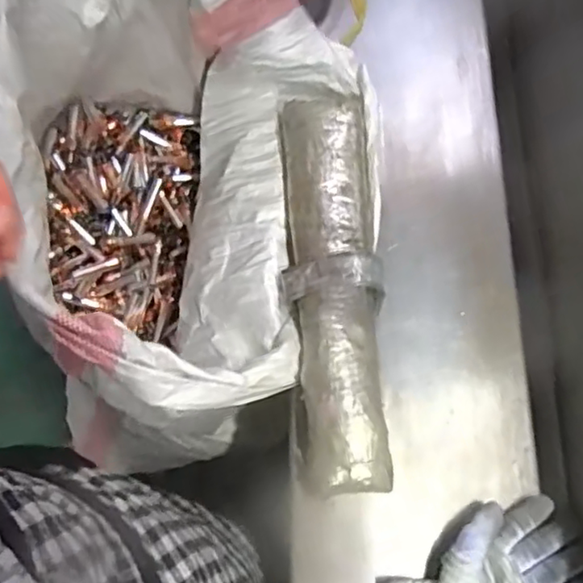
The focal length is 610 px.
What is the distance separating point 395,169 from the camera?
28.02 inches

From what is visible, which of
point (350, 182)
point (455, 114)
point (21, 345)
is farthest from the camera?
point (21, 345)

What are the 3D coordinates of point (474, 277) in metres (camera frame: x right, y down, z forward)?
(0.207, -0.015, 0.680)

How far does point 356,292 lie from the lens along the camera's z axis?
2.011 ft

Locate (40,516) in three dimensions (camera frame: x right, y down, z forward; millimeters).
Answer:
(-127, 114, 307)

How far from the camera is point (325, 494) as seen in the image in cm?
55.9

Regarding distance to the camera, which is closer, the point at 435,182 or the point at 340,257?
the point at 340,257

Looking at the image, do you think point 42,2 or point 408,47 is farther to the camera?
point 408,47

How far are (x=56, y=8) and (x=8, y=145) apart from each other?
21.3 cm

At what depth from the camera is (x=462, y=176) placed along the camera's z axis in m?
0.716

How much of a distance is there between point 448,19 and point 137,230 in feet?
1.671

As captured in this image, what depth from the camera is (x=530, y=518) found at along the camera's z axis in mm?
581

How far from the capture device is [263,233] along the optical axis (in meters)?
0.677

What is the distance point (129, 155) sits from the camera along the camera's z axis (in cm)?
89.5

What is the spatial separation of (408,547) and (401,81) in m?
0.539

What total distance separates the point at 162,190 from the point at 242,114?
0.198m

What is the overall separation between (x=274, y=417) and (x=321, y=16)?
0.568 meters

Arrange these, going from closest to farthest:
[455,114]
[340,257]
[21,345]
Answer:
[340,257] < [455,114] < [21,345]

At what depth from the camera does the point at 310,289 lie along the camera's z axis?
1.974ft

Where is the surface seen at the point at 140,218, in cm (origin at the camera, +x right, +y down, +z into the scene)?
(-21.6, -10.5, 87.2)

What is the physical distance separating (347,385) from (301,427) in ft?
0.254

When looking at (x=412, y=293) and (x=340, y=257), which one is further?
(x=412, y=293)

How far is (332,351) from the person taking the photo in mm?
582
